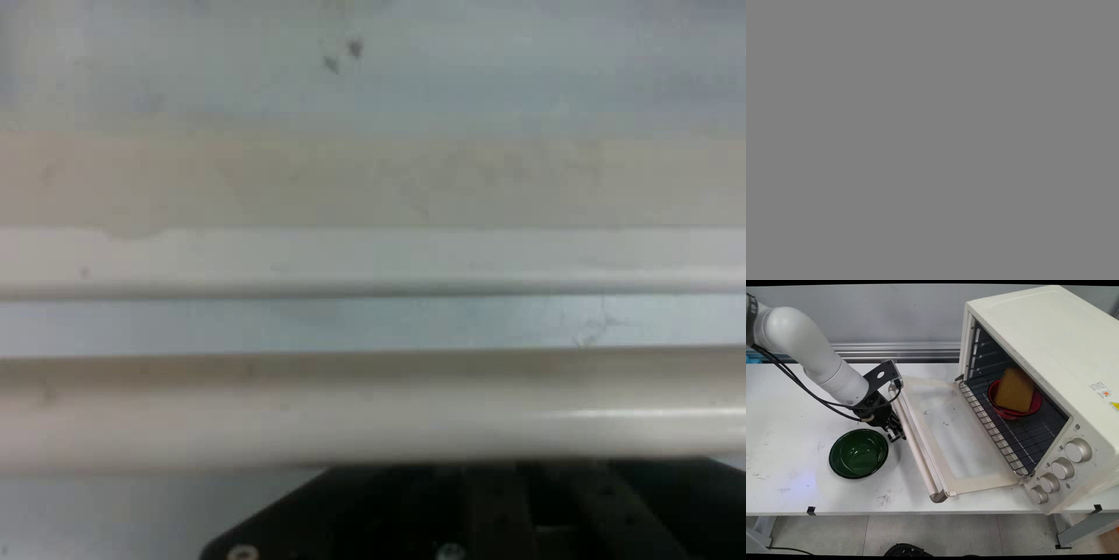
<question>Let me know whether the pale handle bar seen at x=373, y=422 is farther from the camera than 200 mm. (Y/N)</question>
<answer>N</answer>
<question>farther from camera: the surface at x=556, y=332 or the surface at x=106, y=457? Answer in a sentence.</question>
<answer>Depth comparison of the surface at x=556, y=332 and the surface at x=106, y=457: the farther is the surface at x=556, y=332.</answer>
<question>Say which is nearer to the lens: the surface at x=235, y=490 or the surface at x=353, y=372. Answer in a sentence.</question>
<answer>Of the surface at x=235, y=490 and the surface at x=353, y=372, the shallower in depth is the surface at x=353, y=372.</answer>
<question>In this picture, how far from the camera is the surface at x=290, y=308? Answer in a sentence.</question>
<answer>Relative to the camera, the surface at x=290, y=308 sits at a depth of 261 mm.</answer>
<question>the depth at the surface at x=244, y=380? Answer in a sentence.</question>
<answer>The range from the camera to the surface at x=244, y=380 is 147 mm.</answer>
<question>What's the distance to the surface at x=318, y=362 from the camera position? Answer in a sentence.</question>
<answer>The camera is separated from the surface at x=318, y=362 by 154 mm.</answer>
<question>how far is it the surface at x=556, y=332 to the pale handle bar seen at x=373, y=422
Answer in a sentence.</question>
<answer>The surface at x=556, y=332 and the pale handle bar seen at x=373, y=422 are 140 mm apart.</answer>
